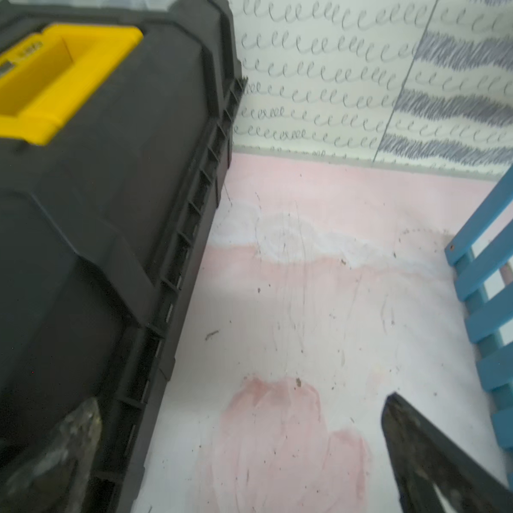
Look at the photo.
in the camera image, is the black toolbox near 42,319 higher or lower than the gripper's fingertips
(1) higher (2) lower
1
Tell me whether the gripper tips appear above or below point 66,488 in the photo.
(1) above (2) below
1
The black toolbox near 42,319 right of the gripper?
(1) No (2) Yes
1
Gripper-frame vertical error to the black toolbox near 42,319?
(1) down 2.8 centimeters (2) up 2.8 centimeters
2
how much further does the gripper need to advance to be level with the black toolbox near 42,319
1.0 centimeters
